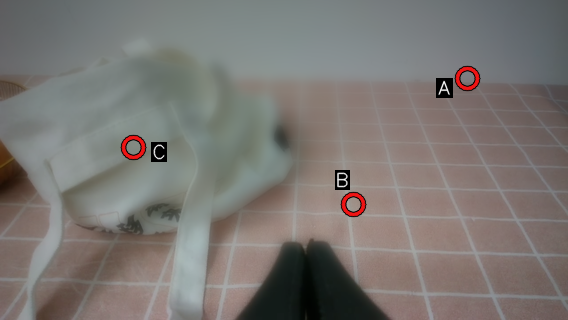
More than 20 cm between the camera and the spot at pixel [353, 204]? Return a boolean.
true
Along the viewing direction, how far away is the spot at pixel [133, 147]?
26.8 cm
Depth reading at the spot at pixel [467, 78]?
53.5 cm
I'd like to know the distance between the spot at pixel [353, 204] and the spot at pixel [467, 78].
30.4 cm
